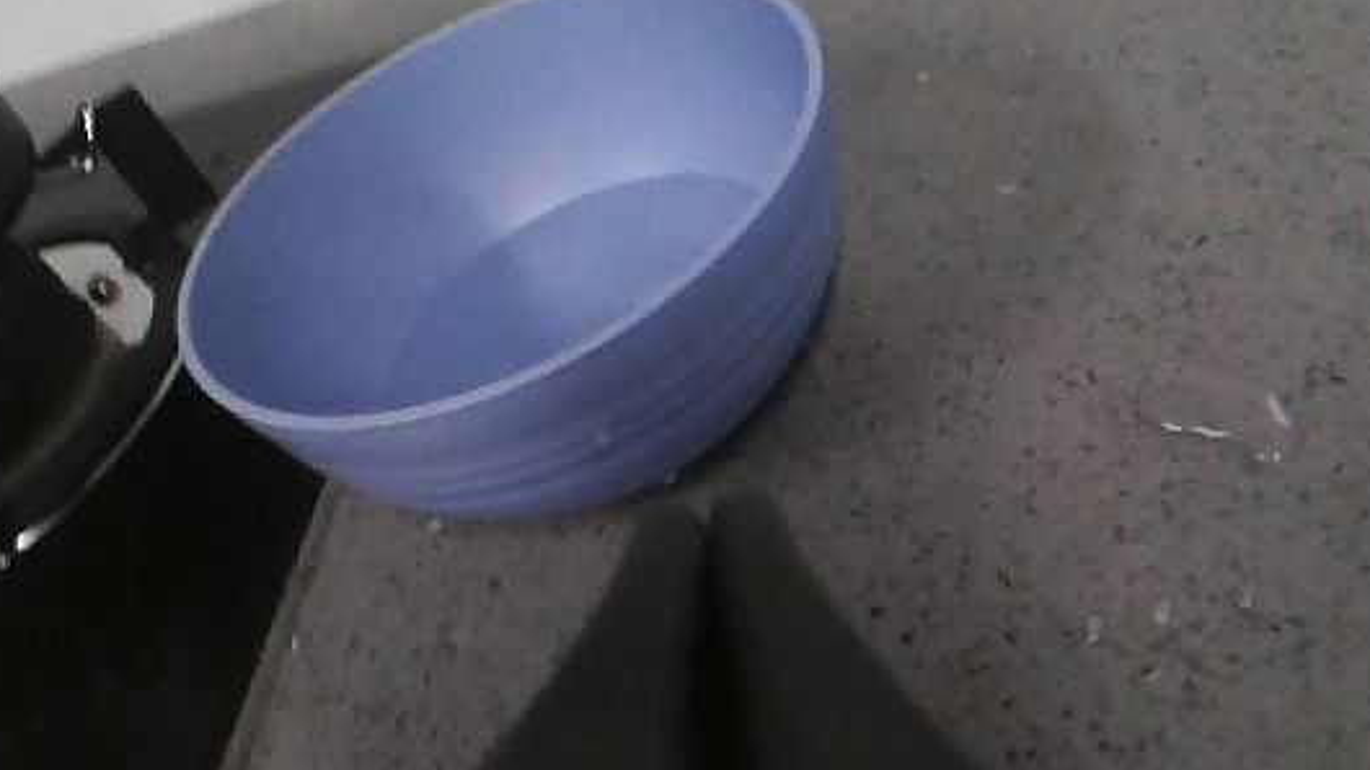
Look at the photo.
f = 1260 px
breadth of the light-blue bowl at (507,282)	13 cm
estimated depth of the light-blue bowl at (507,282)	34 cm
